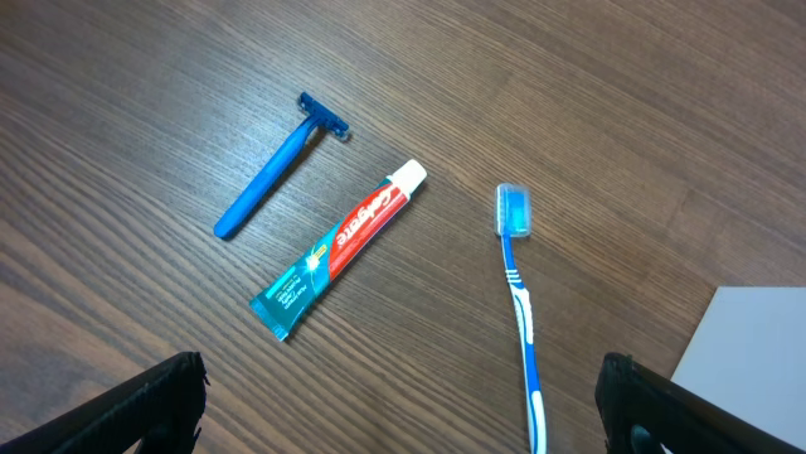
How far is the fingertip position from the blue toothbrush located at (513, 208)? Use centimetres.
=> That's about 21.1cm.
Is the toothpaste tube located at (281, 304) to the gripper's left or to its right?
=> It's left for the toothpaste tube located at (281, 304).
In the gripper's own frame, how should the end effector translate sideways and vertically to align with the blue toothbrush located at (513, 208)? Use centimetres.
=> The sideways and vertical offset from the gripper's axis to the blue toothbrush located at (513, 208) is 7.7cm right and 4.1cm down.
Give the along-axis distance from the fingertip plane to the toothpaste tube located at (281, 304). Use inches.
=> The toothpaste tube located at (281, 304): 5.6in.
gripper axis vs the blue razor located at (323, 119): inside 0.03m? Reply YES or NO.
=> NO
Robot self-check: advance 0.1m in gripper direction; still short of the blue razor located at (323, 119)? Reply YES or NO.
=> YES
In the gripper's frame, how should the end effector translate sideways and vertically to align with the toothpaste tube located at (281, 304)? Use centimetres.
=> It's 7.8cm left and 8.6cm down in the gripper's frame.
